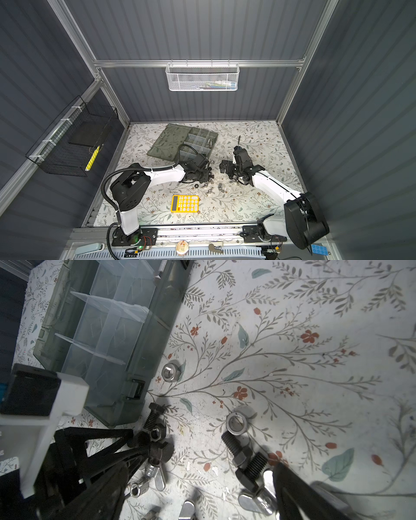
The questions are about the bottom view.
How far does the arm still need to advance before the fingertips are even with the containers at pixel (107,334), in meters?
0.157 m.
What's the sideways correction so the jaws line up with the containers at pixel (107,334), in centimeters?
Left by 12.9 cm.
